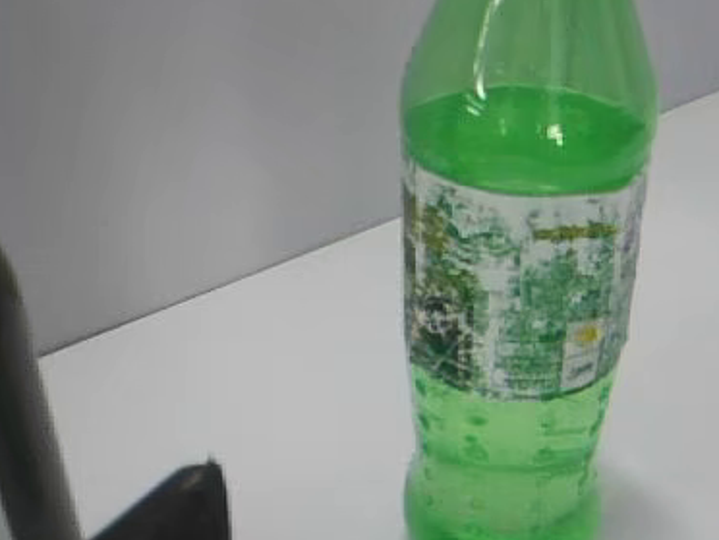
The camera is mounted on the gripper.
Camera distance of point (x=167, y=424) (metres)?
around 0.350 metres
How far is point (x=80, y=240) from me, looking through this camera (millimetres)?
around 413 millimetres
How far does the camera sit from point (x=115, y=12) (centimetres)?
around 37.9 centimetres
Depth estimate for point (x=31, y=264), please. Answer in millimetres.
around 404 millimetres
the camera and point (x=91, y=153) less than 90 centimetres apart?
yes
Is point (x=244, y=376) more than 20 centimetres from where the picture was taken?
yes
